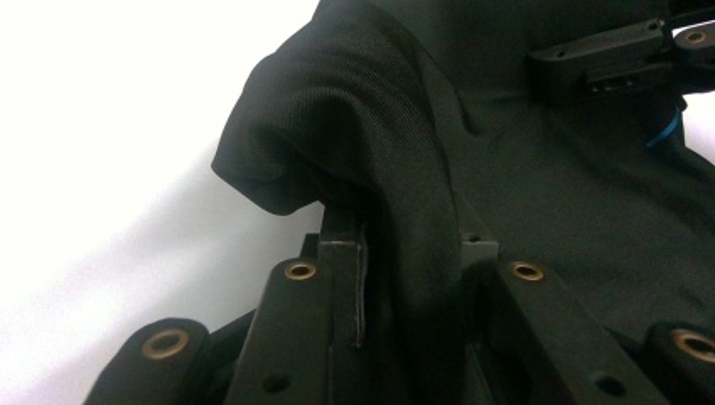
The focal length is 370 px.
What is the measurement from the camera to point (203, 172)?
0.149 metres

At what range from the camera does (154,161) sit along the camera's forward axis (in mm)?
147

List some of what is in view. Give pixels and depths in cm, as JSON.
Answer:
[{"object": "black garment", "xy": [397, 169], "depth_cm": 7.7}]

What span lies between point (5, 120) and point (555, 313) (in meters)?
0.195

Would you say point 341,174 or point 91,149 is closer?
point 341,174

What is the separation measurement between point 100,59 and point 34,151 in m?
0.051

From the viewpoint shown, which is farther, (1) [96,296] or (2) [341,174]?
(1) [96,296]

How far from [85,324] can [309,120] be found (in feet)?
0.340

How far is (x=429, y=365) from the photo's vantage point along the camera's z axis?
0.076 meters

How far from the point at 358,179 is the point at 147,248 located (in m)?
0.094

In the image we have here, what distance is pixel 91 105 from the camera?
15.2cm

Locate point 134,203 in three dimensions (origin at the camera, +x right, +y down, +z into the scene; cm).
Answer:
(-8.5, 0.0, 13.8)

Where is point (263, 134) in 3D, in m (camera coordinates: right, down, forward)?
(-0.021, -0.016, 0.083)

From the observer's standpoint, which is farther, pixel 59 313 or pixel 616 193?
pixel 616 193

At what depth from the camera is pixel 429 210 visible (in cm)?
7.7

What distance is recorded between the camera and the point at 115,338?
11.7 cm

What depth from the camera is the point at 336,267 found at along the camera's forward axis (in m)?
0.083

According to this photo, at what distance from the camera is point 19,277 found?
11.9cm
